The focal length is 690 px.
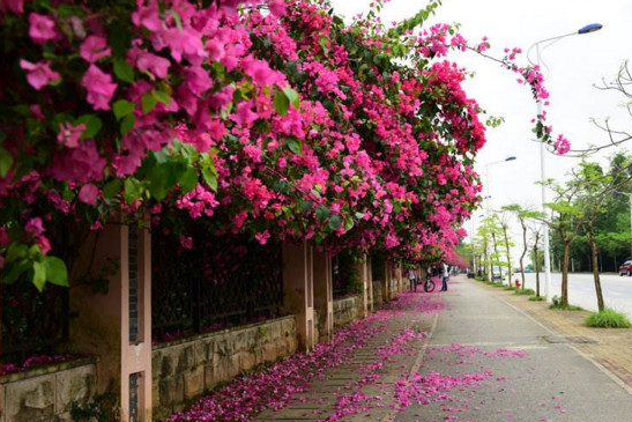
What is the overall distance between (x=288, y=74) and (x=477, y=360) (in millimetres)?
5821

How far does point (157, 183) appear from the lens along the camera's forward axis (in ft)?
6.96

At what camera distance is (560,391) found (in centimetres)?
802

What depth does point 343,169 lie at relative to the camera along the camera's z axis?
22.3 ft

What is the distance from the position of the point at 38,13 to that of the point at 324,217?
10.5 ft

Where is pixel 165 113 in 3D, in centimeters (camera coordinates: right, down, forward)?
(-46, -30, 211)

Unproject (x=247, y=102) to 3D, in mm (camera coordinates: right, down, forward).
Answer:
(-236, -376, 2379)

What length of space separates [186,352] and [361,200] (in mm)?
2539

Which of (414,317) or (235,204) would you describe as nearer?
(235,204)

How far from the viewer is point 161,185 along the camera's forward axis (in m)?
2.13

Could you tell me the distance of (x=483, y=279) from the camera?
211 ft

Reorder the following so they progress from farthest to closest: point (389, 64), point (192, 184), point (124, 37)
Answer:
point (389, 64) → point (192, 184) → point (124, 37)

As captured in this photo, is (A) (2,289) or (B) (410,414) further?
(B) (410,414)

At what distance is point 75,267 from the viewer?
5.99 metres

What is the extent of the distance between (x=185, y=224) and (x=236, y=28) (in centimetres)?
267

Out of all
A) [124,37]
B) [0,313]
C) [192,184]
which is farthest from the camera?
[0,313]

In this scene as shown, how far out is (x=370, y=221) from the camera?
29.1 feet

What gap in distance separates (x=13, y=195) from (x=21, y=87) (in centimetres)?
89

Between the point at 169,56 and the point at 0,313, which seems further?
the point at 0,313

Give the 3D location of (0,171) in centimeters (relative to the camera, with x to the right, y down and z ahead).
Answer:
(-84, -10, 184)

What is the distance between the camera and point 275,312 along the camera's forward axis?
11458 millimetres

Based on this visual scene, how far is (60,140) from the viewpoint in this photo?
1769mm

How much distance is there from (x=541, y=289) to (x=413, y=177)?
32.9 m
